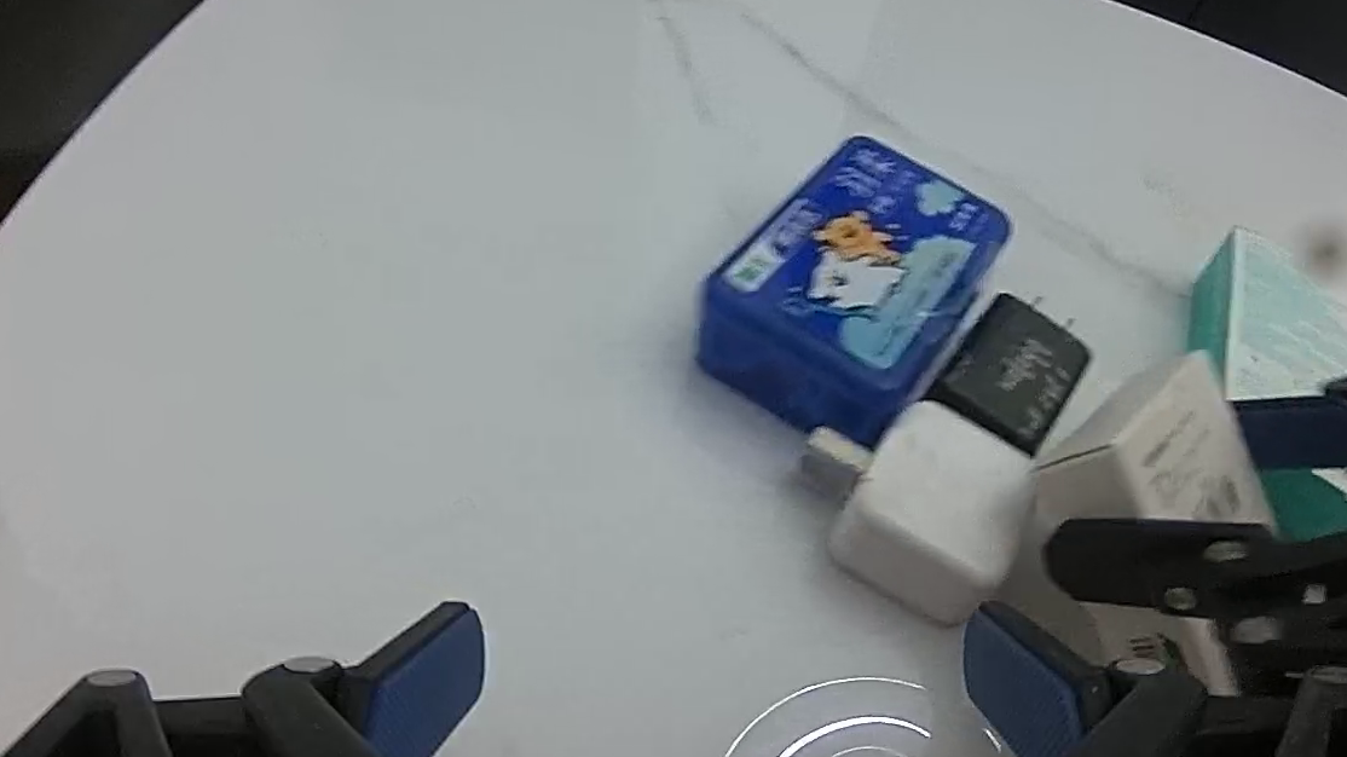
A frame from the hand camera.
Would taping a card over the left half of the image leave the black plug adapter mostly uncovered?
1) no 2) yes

2)

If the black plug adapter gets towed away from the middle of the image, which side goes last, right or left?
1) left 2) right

1)

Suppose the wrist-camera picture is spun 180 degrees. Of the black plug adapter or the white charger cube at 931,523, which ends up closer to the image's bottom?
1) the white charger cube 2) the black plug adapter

2)

